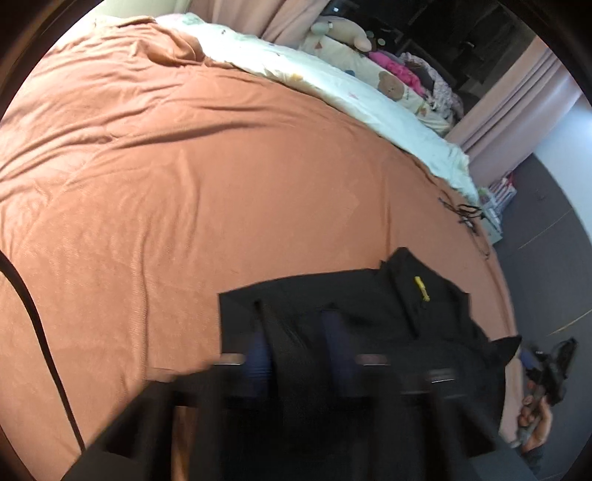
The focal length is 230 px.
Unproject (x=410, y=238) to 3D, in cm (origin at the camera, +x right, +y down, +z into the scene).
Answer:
(21.5, -3.4, 39.5)

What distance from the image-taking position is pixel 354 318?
0.765 feet

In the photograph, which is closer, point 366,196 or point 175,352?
point 175,352

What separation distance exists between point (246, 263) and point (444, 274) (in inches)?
15.44

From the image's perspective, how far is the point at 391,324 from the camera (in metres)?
0.245

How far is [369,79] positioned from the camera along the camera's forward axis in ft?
3.179

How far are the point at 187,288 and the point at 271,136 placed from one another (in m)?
0.298

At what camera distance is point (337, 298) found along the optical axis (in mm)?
235

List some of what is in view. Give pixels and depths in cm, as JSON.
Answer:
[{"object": "black garment", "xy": [352, 307], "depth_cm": 23.6}, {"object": "bed", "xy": [185, 204], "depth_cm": 22.2}]

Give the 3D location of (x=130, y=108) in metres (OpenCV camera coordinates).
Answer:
(-0.278, -0.245, 0.241)

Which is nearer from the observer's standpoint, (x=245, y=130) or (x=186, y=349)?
(x=186, y=349)

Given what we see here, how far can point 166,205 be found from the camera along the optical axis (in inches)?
8.27

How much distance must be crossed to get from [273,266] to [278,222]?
60 millimetres

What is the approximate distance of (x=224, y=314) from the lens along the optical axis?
184 mm

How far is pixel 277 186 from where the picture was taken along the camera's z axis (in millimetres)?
299

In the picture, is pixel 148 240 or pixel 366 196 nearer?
pixel 148 240

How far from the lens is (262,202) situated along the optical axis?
0.894 ft

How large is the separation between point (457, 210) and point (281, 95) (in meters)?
0.674
